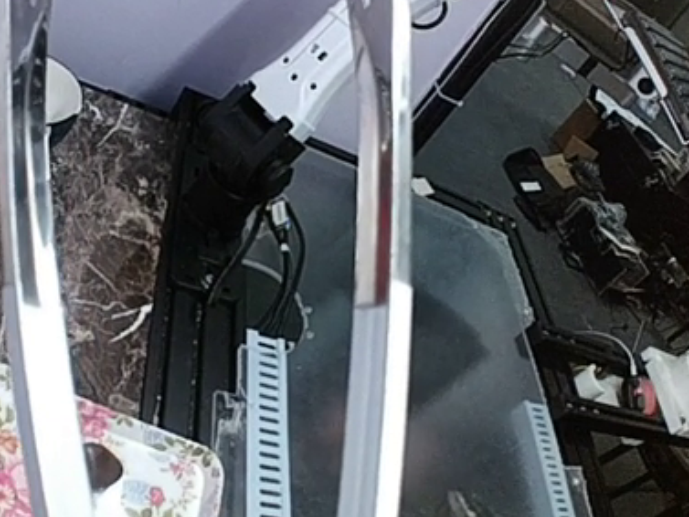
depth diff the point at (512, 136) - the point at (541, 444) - 293 cm
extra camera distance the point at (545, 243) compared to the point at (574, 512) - 238 cm
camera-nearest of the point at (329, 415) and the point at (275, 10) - the point at (329, 415)
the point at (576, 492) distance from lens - 68 cm
